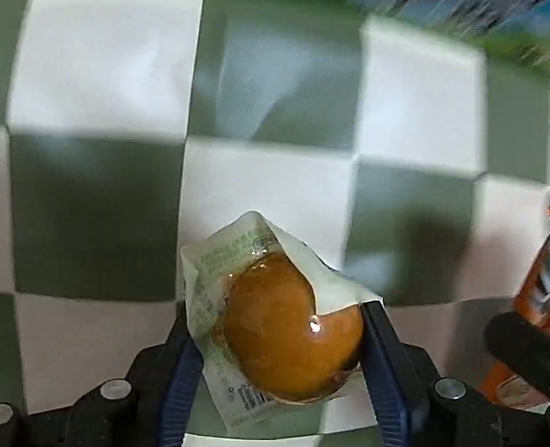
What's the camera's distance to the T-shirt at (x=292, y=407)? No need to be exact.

No T-shirt in view, so I can't say.

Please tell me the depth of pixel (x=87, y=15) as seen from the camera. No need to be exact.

15 cm.

